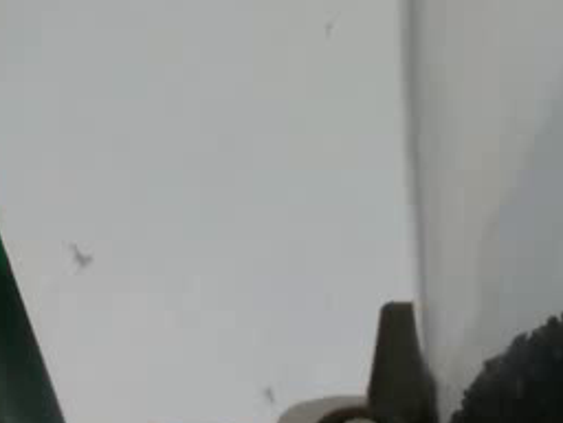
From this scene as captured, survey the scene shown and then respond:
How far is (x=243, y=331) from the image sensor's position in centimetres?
42.2

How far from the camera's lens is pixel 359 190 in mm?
390

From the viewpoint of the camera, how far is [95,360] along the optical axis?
490 millimetres

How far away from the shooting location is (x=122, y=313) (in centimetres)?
48.2

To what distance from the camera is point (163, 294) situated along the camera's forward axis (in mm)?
464

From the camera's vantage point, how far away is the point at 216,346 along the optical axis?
43.2cm

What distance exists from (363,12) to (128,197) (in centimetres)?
13.4

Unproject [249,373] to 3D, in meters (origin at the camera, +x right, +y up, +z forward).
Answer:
(-0.010, -0.050, 0.415)

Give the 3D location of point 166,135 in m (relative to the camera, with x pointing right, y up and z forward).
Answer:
(-0.042, 0.028, 0.483)

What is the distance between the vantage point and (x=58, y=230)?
533mm

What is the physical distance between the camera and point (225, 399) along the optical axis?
423mm

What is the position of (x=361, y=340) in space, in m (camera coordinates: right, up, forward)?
(0.023, -0.036, 0.376)

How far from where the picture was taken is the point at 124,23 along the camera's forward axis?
0.53 metres
